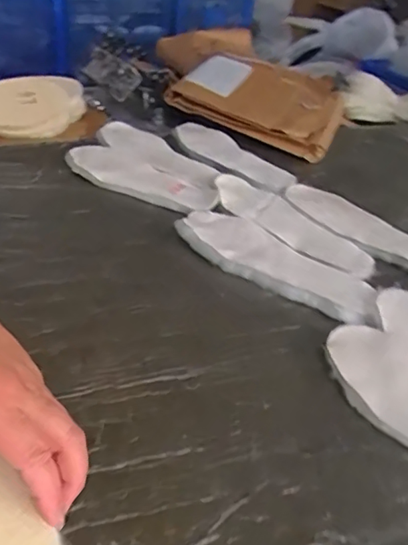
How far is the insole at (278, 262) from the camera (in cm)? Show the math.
Opposite edges: (175, 221), (380, 323)
True size: about 26.9 cm
Size in pixels = sqrt((380 - 175)^2 + (323 - 221)^2) = 229 px
Focal length: about 530 px
Distance from the camera = focal length * true size / size in pixels = 530 * 26.9 / 229 = 62.3 cm
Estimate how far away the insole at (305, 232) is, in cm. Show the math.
Opposite edges: (215, 180), (373, 272)
True size: about 24.2 cm
Size in pixels = sqrt((373 - 215)^2 + (272 - 180)^2) = 183 px
Distance from the camera = focal length * true size / size in pixels = 530 * 24.2 / 183 = 70.1 cm
